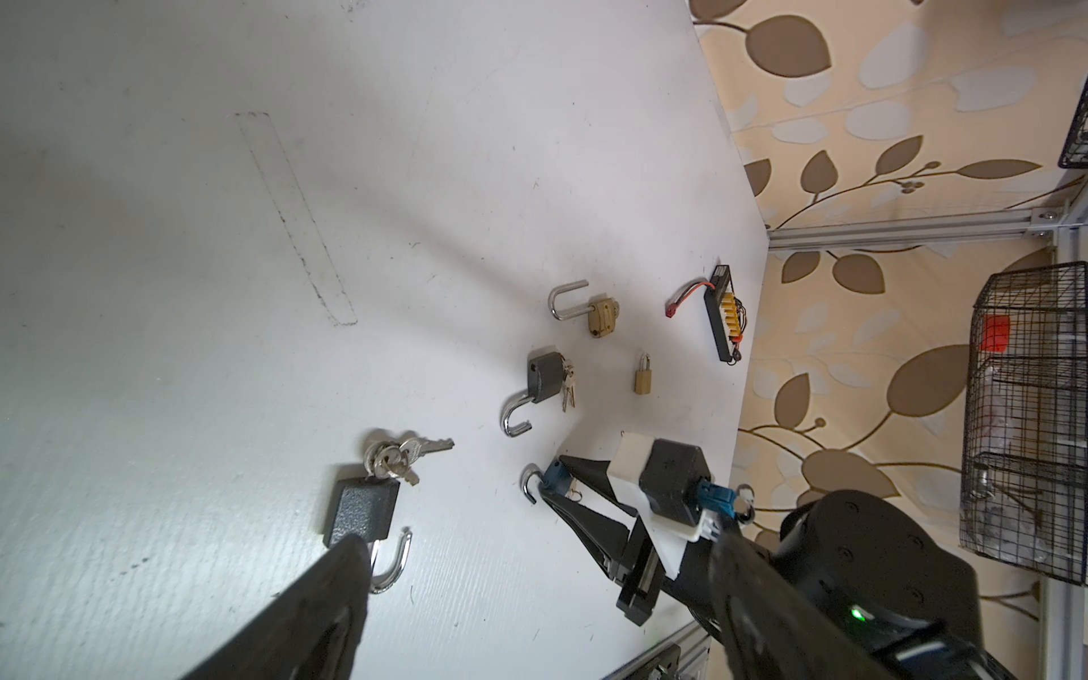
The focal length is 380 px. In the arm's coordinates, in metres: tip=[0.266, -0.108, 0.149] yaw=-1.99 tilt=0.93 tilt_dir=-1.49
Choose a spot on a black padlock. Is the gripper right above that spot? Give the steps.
Black padlock: at (361, 513)
Spot straight below the gripper: (320, 438)
Error right in the image ≈ 0.013 m
Error up in the image ≈ -0.037 m
Image right, in the arm's axes = (cos(yaw), sin(yaw)) = (cos(-1.99), sin(-1.99)) = (-0.407, -0.913)
Image up, in the arm's axes = (-sin(yaw), cos(yaw)) = (0.913, -0.407)
Move = error right × image right + error up × image up = 0.013 × (-0.407, -0.913) + (-0.037) × (0.913, -0.407) = (-0.039, 0.003) m
New position = tip + move = (0.266, -0.108) + (-0.039, 0.003) = (0.227, -0.105) m
Distance to move = √((-0.039)² + 0.003²) = 0.039 m
Lined up (within 0.02 m)? 0.039 ≥ 0.02, so no
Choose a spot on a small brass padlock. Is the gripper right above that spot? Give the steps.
Small brass padlock: at (644, 376)
Spot straight below the gripper: (320, 438)
Error right in the image ≈ 0.317 m
Error up in the image ≈ -0.010 m (measured parallel to the ground, though from here the point appears above the landing spot)
Image right, in the arm's axes = (cos(yaw), sin(yaw)) = (cos(-1.99), sin(-1.99)) = (-0.407, -0.913)
Image up, in the arm's axes = (-sin(yaw), cos(yaw)) = (0.913, -0.407)
Move = error right × image right + error up × image up = 0.317 × (-0.407, -0.913) + (-0.010) × (0.913, -0.407) = (-0.138, -0.285) m
New position = tip + move = (0.266, -0.108) + (-0.138, -0.285) = (0.128, -0.393) m
Distance to move = √((-0.138)² + (-0.285)²) = 0.317 m
Lined up (within 0.02 m)? 0.317 ≥ 0.02, so no
